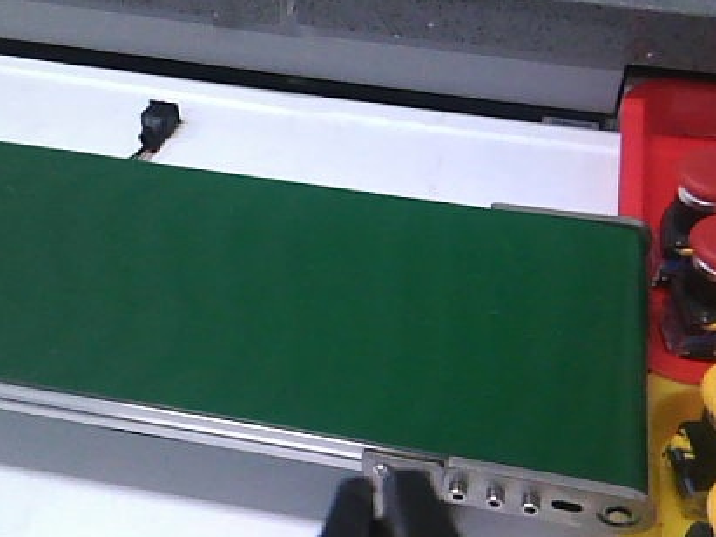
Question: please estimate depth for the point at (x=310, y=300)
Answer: 0.394 m

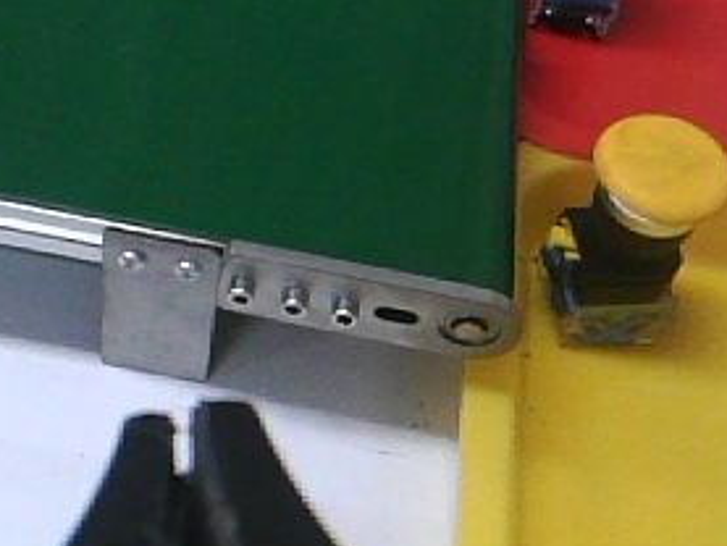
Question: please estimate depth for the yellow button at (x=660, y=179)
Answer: 0.373 m

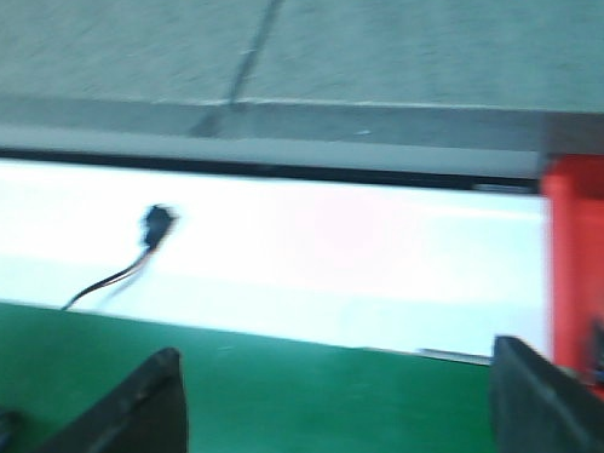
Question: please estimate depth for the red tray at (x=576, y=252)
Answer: 0.403 m

